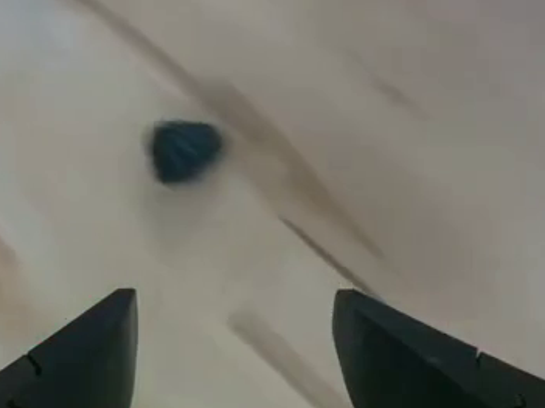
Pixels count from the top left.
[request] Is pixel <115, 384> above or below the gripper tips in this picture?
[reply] below
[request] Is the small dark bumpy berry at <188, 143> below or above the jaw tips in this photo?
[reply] above
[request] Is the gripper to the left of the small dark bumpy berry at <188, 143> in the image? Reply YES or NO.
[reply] NO
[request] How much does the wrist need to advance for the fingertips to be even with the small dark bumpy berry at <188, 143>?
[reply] 75 millimetres
